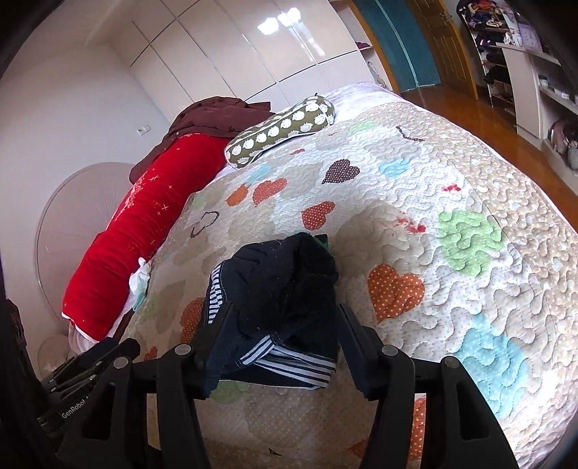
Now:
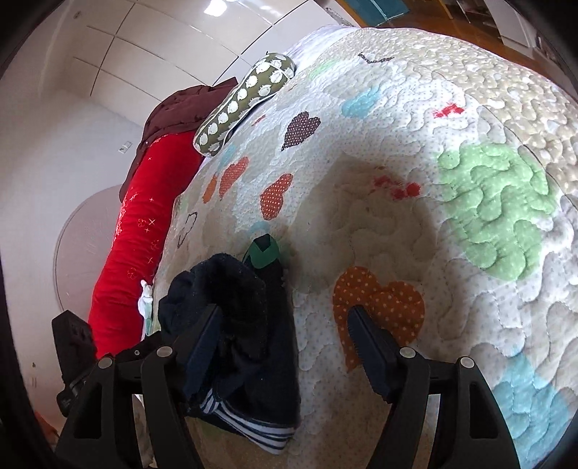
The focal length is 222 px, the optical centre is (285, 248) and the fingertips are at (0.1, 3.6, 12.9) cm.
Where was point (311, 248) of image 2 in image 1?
[351, 251]
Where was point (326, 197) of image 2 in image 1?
[363, 223]
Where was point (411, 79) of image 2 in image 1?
[433, 161]
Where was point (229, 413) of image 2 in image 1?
[272, 359]
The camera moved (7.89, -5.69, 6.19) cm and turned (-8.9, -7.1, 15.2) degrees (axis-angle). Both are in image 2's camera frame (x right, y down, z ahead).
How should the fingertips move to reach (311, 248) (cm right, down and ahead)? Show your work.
Match in image 1: (351, 251)
Lens distortion: small
Corrected for the turn = (351, 251) rotated by (8.9, 7.1, -15.2) degrees = (377, 194)
Parallax in x = 377 - 311 = 66 px
Pixels from centre = 377 - 285 = 92 px
Depth = (focal length * move right - pixels from centre * move ahead) / parallax = (222 * 7.89 - 92 * 6.19) / 66 = (1751.58 - 569.48) / 66 = 1182.1 / 66 = 17.9 cm
Right of the camera = (x - centre x) * depth / focal length = (311 - 285) * 17.9 / 222 = 2.1 cm
Down from the camera = (y - centre y) * depth / focal length = (248 - 248) * 17.9 / 222 = 0.0 cm
Offset = (right, down, depth) - fingertips = (2.1, 0.0, 17.9) - (0.1, 3.6, 12.9) = (2.0, -3.6, 5.0) cm
Between the fingers? no
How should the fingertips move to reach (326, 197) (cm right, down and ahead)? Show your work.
Match in image 1: (363, 223)
Lens distortion: too large to triangulate
Depth ~ 18.2 cm
Right of the camera = (x - centre x) * depth / focal length = (326 - 285) * 18.2 / 222 = 3.4 cm
Down from the camera = (y - centre y) * depth / focal length = (197 - 248) * 18.2 / 222 = -4.2 cm
Offset = (right, down, depth) - fingertips = (3.4, -4.2, 18.2) - (0.1, 3.6, 12.9) = (3.3, -7.8, 5.3) cm
Between the fingers? no
